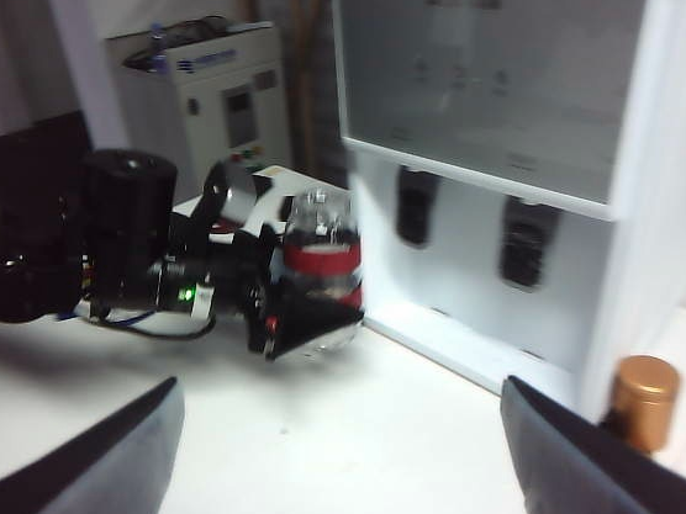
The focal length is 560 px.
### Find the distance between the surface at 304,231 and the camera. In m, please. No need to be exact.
0.42

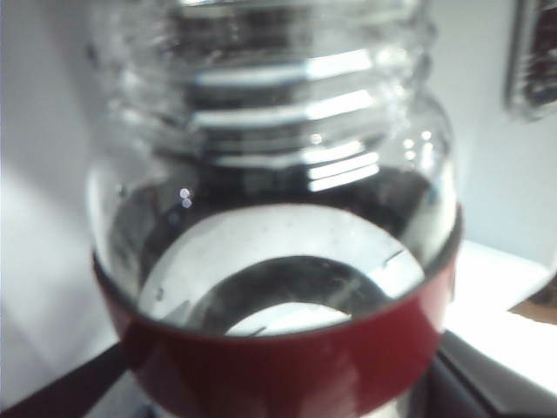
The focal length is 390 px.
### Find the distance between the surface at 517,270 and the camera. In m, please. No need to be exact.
0.23

